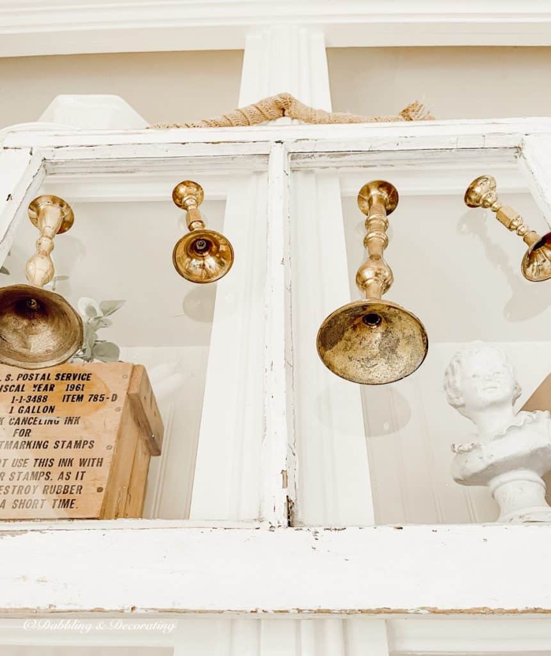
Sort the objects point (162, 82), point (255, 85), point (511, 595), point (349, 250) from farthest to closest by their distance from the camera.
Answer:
point (162, 82)
point (255, 85)
point (349, 250)
point (511, 595)

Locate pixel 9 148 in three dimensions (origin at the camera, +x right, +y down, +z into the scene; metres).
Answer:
(-0.42, -0.29, 0.89)

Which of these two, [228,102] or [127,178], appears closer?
[127,178]

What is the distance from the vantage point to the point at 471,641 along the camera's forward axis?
46 centimetres

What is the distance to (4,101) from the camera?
1426 mm

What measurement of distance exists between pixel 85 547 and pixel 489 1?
4.84ft

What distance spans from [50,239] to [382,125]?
55 centimetres

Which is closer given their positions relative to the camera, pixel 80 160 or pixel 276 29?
pixel 80 160

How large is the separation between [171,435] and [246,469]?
112 millimetres

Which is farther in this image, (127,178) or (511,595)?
(127,178)

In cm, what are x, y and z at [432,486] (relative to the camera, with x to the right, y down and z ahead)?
(17, 17, 61)

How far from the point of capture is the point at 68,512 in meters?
0.56

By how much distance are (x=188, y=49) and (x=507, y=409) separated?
3.92ft

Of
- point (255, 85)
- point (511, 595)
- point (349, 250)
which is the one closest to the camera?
point (511, 595)

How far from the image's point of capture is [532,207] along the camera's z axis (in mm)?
821

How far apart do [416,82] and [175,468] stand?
46.1 inches

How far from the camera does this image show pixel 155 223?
2.85 feet

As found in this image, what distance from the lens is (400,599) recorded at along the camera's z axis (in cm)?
45

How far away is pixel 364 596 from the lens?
0.45 meters

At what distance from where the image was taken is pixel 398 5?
1.37 m

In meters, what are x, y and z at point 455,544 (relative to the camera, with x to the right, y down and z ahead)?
(0.15, 0.19, 0.48)

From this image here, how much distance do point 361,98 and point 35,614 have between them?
4.04ft

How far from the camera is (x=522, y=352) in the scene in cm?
75
